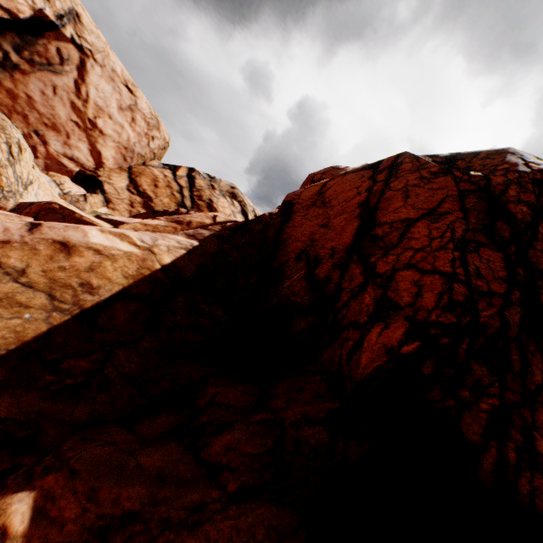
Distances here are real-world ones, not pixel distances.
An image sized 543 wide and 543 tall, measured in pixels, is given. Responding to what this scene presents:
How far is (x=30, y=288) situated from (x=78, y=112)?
104 feet

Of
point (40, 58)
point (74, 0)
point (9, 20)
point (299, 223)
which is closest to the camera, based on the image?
point (299, 223)

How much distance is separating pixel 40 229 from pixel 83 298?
2.07m

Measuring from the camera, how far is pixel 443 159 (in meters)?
13.0

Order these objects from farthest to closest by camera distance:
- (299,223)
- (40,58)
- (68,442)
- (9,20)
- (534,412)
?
(40,58), (9,20), (299,223), (534,412), (68,442)

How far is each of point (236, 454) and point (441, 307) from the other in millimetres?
5741

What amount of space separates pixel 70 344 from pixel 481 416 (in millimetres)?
9339

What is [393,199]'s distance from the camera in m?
10.3

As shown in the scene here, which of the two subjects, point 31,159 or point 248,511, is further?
point 31,159

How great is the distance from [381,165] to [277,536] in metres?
13.4

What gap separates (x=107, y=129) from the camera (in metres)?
30.6

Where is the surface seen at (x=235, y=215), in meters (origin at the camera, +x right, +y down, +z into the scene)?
(-5.10, -7.97, 38.38)

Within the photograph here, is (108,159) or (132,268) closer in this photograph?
(132,268)

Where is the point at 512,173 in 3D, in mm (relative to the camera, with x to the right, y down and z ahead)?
(8516, -3457, 9578)

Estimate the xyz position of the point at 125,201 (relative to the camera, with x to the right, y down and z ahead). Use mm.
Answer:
(-16290, -7791, 30219)

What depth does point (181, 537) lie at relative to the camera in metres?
3.61

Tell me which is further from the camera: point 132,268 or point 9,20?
point 9,20

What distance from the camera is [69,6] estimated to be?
25859 millimetres

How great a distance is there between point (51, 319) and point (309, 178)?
15544 millimetres

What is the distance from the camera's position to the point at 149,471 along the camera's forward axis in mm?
4102

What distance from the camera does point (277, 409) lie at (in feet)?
19.2

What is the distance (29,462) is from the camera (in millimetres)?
4195

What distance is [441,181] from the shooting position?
999cm
